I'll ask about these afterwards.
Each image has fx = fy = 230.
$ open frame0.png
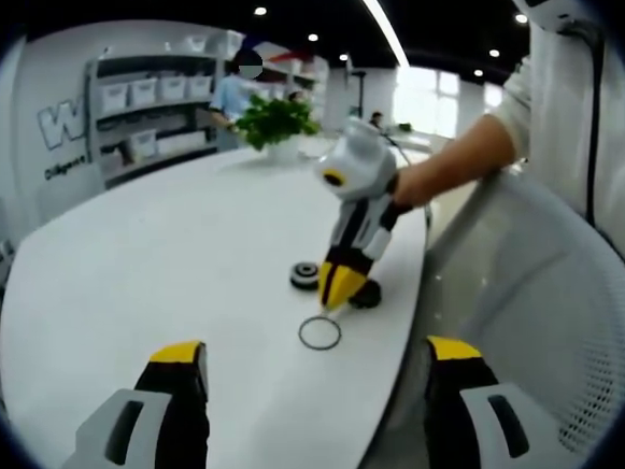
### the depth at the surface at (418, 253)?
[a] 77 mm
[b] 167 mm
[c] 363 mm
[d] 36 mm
c

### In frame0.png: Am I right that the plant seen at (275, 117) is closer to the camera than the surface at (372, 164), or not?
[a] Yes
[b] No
b

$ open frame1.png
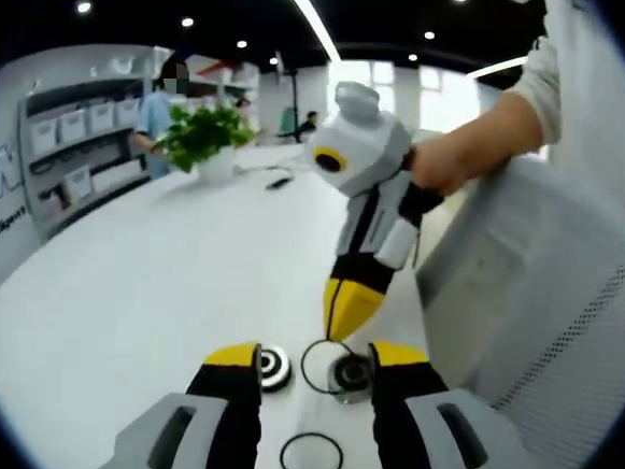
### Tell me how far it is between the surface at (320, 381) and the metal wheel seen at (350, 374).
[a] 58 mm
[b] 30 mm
b

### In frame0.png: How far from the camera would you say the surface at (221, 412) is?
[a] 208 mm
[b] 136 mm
b

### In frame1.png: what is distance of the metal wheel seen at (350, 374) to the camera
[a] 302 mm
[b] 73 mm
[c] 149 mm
c

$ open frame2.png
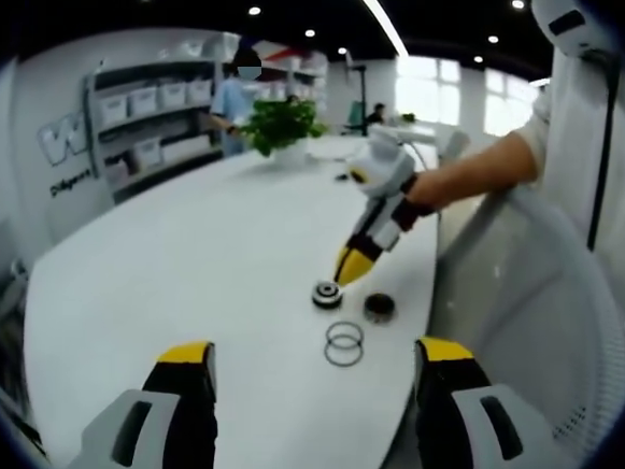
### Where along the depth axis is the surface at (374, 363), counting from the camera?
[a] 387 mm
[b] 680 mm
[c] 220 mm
c

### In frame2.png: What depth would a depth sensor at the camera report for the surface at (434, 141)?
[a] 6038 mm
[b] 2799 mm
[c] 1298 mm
b

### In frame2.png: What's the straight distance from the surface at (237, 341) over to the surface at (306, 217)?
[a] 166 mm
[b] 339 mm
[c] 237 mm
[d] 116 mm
b

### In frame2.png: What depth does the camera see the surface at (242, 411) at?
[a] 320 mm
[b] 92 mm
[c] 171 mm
c

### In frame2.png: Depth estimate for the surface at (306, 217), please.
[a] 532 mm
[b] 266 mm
a

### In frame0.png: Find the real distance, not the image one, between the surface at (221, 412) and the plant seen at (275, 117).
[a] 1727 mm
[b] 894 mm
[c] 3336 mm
b

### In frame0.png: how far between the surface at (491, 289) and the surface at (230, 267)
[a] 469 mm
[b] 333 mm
b

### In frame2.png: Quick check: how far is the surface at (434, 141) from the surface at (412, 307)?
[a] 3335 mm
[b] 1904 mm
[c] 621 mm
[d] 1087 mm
a

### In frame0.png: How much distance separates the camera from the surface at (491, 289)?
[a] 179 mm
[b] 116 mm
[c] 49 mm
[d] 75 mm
a

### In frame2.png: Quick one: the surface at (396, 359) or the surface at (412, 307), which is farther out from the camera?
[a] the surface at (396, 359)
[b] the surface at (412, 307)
b

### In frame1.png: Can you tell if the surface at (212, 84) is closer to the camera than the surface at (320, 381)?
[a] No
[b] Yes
a

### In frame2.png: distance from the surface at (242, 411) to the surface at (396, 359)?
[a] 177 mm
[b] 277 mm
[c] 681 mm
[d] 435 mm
a

